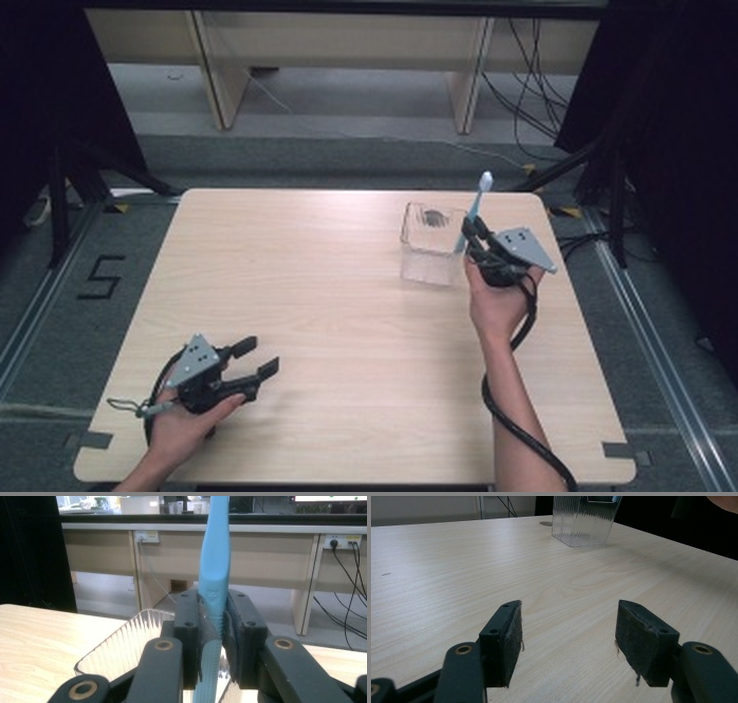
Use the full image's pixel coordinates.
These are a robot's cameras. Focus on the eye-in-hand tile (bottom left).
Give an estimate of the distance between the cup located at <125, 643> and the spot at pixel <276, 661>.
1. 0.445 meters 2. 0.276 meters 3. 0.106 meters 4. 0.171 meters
4.
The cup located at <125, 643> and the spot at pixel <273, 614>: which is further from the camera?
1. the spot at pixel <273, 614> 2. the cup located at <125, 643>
1.
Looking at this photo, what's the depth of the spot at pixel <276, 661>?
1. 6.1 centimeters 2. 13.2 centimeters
1.
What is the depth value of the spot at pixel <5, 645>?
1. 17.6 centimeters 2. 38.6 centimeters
2.
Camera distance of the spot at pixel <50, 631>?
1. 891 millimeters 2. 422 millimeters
2.
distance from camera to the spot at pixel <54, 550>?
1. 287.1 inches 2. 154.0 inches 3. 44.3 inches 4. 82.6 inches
3.
